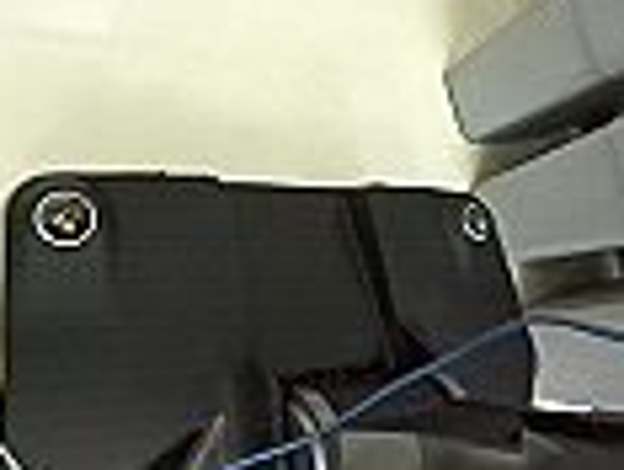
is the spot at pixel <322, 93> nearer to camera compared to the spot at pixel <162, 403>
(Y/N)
N
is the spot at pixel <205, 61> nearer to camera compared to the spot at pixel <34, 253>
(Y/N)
N
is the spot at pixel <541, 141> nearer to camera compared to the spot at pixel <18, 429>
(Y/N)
N
